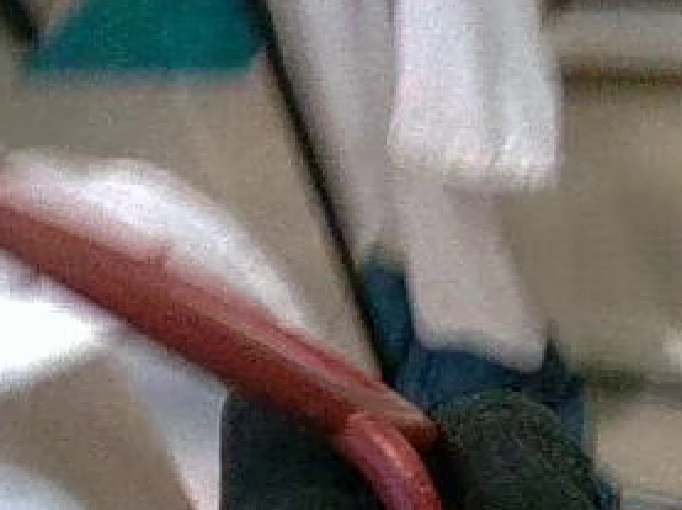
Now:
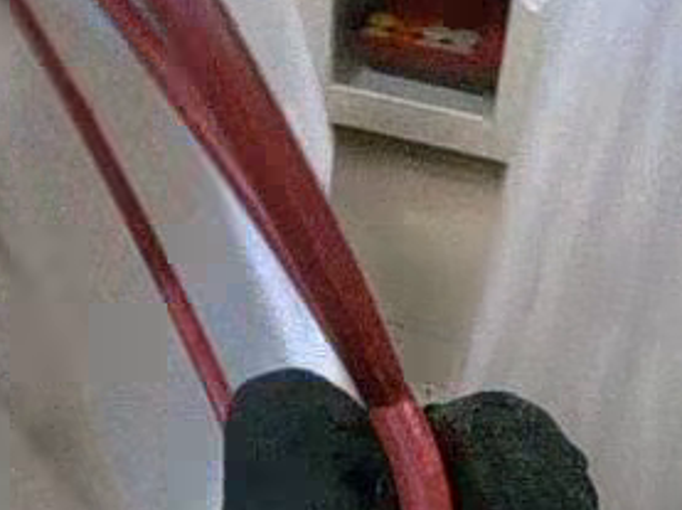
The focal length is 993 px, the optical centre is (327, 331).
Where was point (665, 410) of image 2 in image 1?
out of view
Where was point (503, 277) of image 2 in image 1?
out of view
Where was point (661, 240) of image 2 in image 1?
out of view
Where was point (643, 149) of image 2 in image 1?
out of view
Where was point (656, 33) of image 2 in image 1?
out of view
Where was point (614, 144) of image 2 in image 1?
out of view
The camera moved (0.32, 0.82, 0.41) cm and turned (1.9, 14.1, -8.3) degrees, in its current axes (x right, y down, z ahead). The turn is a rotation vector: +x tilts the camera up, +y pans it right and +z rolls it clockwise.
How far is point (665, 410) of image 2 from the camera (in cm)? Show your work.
Match in image 1: out of view, so can't triangulate
Estimated depth: about 73.0 cm
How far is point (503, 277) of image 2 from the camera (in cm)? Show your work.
Match in image 1: out of view, so can't triangulate
Estimated depth: about 82.6 cm
